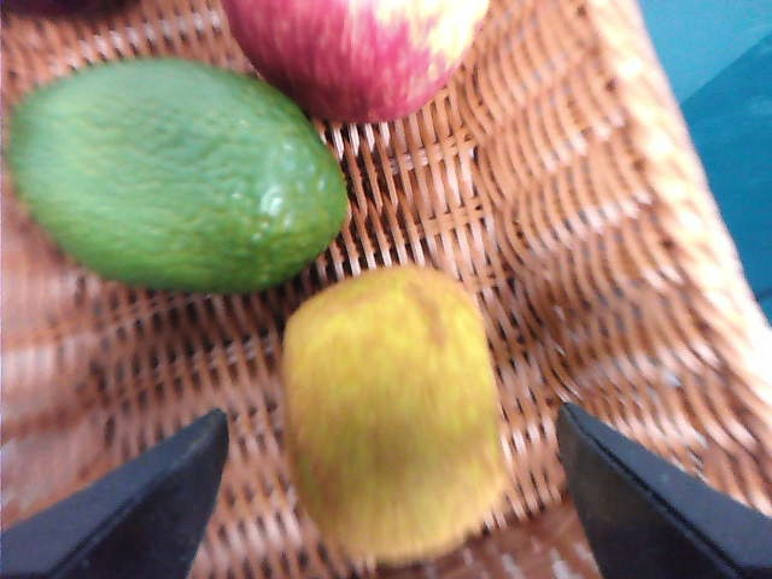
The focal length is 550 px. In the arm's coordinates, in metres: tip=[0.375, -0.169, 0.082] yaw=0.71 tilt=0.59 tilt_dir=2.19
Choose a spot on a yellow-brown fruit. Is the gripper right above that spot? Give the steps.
Yellow-brown fruit: pixel (392, 416)
Spot straight below the gripper: (399, 421)
Gap right in the image ≈ -0.002 m
Gap up in the image ≈ 0.001 m
Image right, in the arm's axes = (cos(yaw), sin(yaw)) = (cos(0.71), sin(0.71)) = (0.758, 0.652)
Image up, in the arm's axes = (-sin(yaw), cos(yaw)) = (-0.652, 0.758)
Move = gap right × image right + gap up × image up = -0.002 × (0.758, 0.652) + 0.001 × (-0.652, 0.758) = (-0.002, -0.001) m
New position = tip + move = (0.375, -0.169) + (-0.002, -0.001) = (0.373, -0.170) m
Length of the move = √((-0.002)² + (-0.001)²) = 0.002 m
Lined up (within 0.02 m)? 0.002 < 0.02, so yes
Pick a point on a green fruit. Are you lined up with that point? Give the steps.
Green fruit: pixel (175, 175)
Spot straight below the gripper: (399, 421)
Gap right in the image ≈ -0.049 m
Gap up in the image ≈ 0.054 m
Image right, in the arm's axes = (cos(yaw), sin(yaw)) = (cos(0.71), sin(0.71)) = (0.758, 0.652)
Image up, in the arm's axes = (-sin(yaw), cos(yaw)) = (-0.652, 0.758)
Move = gap right × image right + gap up × image up = -0.049 × (0.758, 0.652) + 0.054 × (-0.652, 0.758) = (-0.072, 0.009) m
New position = tip + move = (0.375, -0.169) + (-0.072, 0.009) = (0.303, -0.160) m
Length of the move = √((-0.072)² + 0.009²) = 0.073 m
Lined up (within 0.02 m)? 0.073 ≥ 0.02, so no
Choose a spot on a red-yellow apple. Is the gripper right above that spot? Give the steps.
Red-yellow apple: pixel (351, 50)
Spot straight below the gripper: (399, 421)
Gap right in the image ≈ -0.011 m
Gap up in the image ≈ 0.085 m
Image right, in the arm's axes = (cos(yaw), sin(yaw)) = (cos(0.71), sin(0.71)) = (0.758, 0.652)
Image up, in the arm's axes = (-sin(yaw), cos(yaw)) = (-0.652, 0.758)
Move = gap right × image right + gap up × image up = -0.011 × (0.758, 0.652) + 0.085 × (-0.652, 0.758) = (-0.064, 0.057) m
New position = tip + move = (0.375, -0.169) + (-0.064, 0.057) = (0.311, -0.112) m
Length of the move = √((-0.064)² + 0.057²) = 0.086 m
Lined up (within 0.02 m)? 0.086 ≥ 0.02, so no
